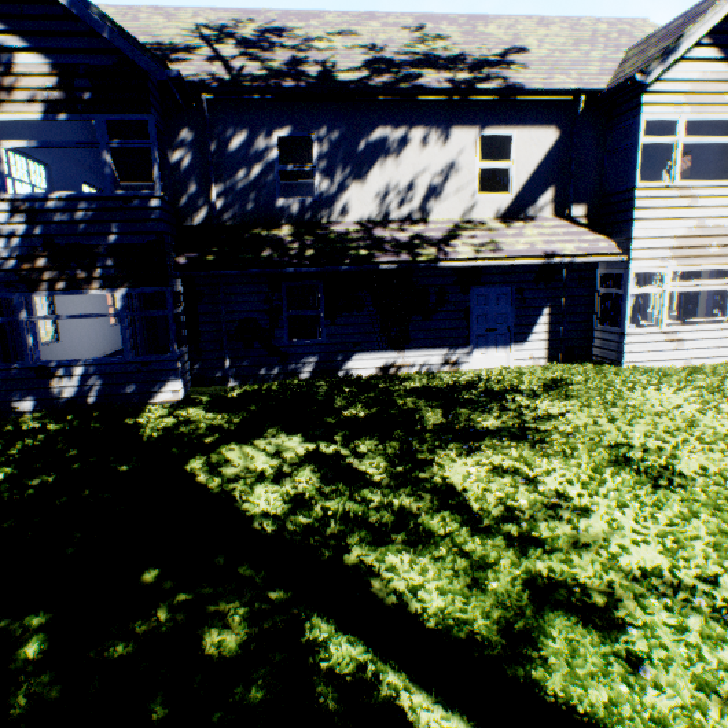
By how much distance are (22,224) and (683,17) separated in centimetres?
1616

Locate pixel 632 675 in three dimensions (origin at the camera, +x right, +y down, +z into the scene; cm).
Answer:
(222, 259, 390)

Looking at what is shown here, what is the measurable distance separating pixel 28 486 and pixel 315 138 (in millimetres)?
9080

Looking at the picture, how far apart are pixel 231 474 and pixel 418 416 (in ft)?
12.6

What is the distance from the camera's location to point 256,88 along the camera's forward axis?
373 inches

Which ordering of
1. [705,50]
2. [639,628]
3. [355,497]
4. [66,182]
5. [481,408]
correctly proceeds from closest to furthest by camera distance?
[639,628]
[355,497]
[481,408]
[705,50]
[66,182]

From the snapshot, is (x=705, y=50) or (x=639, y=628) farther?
(x=705, y=50)

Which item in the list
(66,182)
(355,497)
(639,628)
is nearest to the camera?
(639,628)

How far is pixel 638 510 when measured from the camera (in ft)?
19.8

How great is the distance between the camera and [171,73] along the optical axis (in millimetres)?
7953

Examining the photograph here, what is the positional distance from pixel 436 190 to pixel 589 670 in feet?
32.7

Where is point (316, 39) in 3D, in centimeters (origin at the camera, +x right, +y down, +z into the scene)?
(-138, -930, 1223)

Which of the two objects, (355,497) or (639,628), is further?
(355,497)

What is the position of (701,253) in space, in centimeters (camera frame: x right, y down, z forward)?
(831, -275, 1135)

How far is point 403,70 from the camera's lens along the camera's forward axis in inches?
430

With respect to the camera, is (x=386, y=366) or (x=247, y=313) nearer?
(x=247, y=313)

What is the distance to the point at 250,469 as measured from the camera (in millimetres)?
6658

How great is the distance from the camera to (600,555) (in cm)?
516

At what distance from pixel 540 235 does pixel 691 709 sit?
31.5ft

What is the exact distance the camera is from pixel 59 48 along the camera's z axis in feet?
26.6

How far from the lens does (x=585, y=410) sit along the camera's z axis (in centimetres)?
927

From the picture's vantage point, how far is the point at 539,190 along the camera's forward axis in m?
11.5

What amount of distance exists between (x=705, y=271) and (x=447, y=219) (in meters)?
8.82
